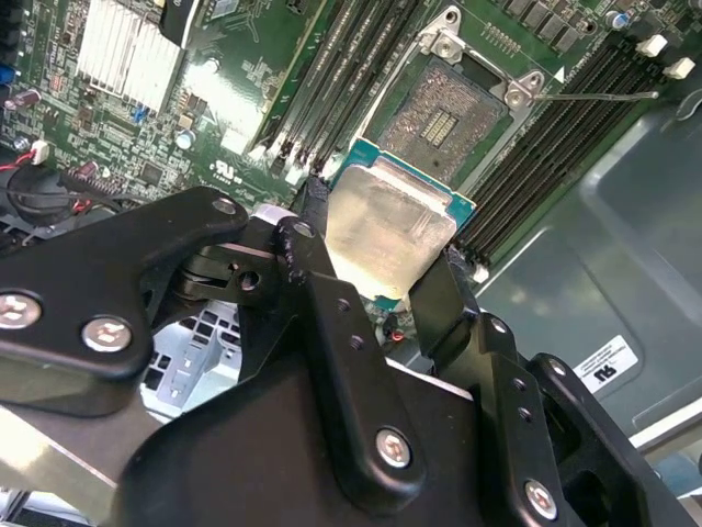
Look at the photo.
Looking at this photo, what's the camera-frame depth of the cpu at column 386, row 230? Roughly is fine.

0.14 m

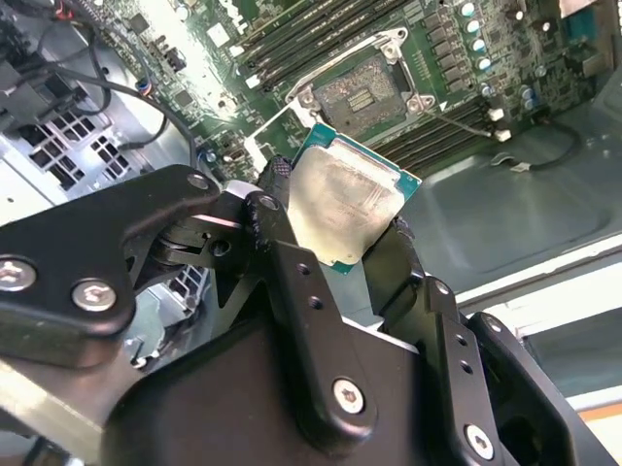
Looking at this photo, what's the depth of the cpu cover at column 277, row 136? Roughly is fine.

0.32 m

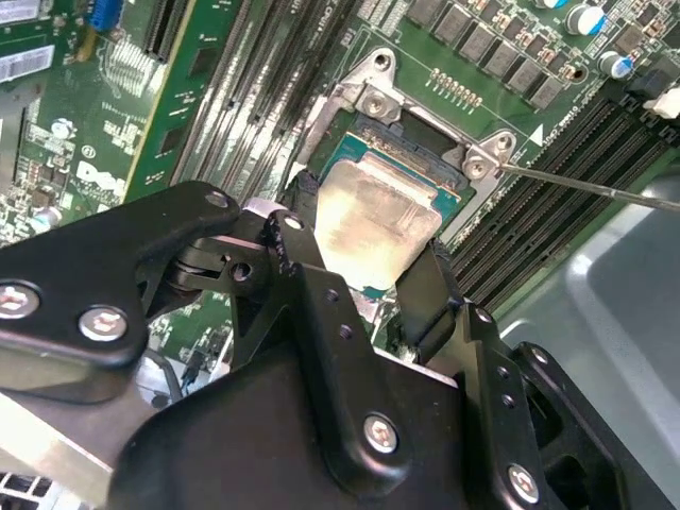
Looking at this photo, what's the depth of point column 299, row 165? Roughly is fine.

0.17 m

